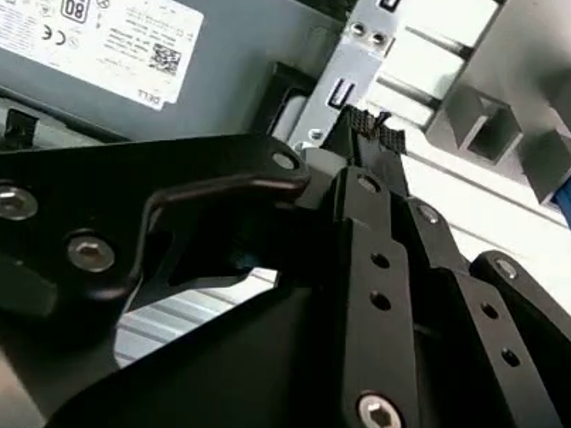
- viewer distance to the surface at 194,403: 6.6 centimeters
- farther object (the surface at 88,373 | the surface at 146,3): the surface at 146,3
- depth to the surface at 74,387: 6.9 centimeters
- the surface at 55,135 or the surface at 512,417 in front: the surface at 512,417
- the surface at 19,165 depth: 8.1 centimeters
